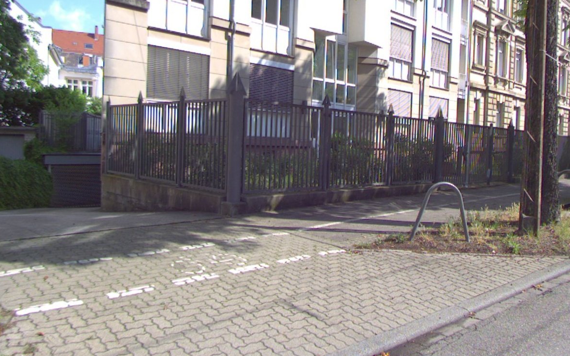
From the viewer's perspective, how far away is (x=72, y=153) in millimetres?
25353

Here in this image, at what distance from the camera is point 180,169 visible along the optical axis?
10.1 m

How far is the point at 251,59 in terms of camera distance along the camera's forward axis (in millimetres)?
16192

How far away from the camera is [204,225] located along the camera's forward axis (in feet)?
24.9

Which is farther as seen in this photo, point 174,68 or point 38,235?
point 174,68

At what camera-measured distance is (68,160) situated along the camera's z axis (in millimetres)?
25268

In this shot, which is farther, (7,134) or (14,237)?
(7,134)

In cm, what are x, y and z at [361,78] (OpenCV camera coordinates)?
(341, -422, 2104)

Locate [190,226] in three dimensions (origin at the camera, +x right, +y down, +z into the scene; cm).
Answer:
(-146, 72, 746)

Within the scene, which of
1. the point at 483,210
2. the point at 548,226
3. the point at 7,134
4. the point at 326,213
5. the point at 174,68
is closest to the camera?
the point at 548,226

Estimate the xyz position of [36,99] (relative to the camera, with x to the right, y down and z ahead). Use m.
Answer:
(-15.38, -4.69, 29.71)

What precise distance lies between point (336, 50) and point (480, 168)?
25.5 feet

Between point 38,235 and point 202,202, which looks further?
point 202,202

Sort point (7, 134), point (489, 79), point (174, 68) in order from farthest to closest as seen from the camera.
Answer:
point (489, 79) → point (7, 134) → point (174, 68)

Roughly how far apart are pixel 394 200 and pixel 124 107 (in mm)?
6967

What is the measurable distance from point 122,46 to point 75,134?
49.1 feet

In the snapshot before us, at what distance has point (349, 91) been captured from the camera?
22.3 m

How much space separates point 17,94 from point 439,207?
27.2 metres

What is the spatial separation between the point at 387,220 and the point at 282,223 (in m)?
1.98

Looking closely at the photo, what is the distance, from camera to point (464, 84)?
2688cm

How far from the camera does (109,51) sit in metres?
12.8

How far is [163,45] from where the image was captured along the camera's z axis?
13.9 metres

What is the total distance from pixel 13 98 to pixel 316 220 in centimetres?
2710
